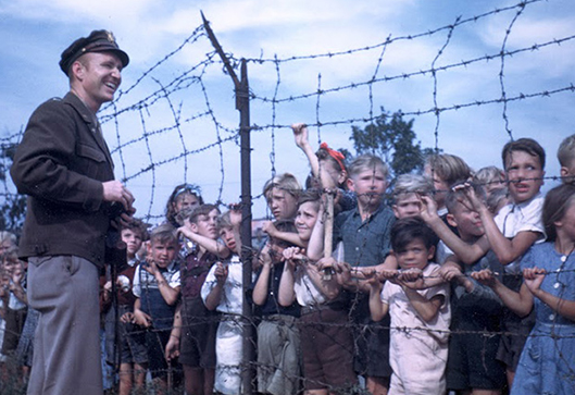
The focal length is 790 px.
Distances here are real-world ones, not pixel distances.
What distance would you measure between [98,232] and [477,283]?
191cm

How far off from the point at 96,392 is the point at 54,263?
62cm

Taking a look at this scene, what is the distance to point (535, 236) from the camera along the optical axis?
152 inches

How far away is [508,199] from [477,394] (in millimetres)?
1061

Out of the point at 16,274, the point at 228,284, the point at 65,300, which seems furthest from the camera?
the point at 16,274

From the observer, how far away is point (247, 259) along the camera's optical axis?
15.7 feet

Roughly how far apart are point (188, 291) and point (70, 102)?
196cm

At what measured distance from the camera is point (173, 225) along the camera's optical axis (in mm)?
5822

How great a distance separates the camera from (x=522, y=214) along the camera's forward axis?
3946 millimetres

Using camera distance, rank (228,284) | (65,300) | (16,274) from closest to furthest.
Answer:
(65,300), (228,284), (16,274)

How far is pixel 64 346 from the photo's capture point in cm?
354

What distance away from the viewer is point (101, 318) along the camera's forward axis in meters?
6.17

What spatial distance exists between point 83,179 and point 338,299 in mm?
1673

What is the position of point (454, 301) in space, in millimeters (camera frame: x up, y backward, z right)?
(-549, -4134, 880)

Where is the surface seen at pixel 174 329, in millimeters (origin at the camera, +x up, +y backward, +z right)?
(-922, -5527, -792)

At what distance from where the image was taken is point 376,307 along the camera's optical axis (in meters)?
4.33

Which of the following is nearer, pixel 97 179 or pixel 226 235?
pixel 97 179

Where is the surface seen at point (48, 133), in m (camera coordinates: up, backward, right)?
(0.30, -3.66, -1.10)

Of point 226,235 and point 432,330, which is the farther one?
point 226,235

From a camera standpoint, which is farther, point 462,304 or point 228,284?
point 228,284

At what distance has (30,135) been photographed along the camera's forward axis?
3687 millimetres

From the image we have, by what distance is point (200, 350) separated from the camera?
5.21 meters

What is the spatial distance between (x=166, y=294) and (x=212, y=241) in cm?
57
